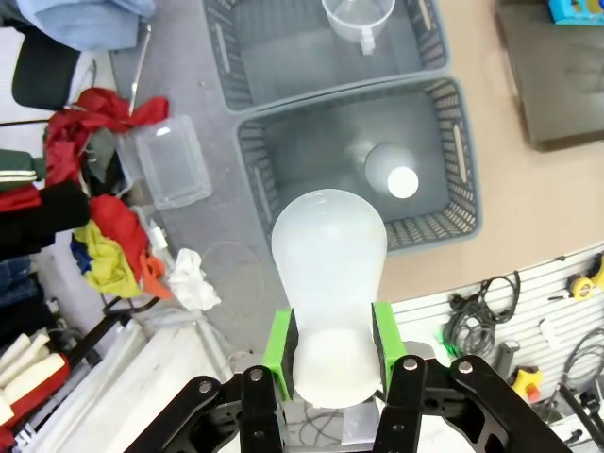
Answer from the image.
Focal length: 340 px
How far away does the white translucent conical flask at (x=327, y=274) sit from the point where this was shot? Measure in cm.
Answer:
Estimated at 17.3 cm.
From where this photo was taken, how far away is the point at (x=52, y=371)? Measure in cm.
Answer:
The depth is 90.9 cm.
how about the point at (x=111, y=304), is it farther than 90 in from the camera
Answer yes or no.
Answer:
No.
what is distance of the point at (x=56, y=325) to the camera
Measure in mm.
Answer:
Roughly 1810 mm.
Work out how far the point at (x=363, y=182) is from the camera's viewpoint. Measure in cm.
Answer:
I'd estimate 55.2 cm.
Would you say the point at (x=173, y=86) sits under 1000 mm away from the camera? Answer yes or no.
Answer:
No.
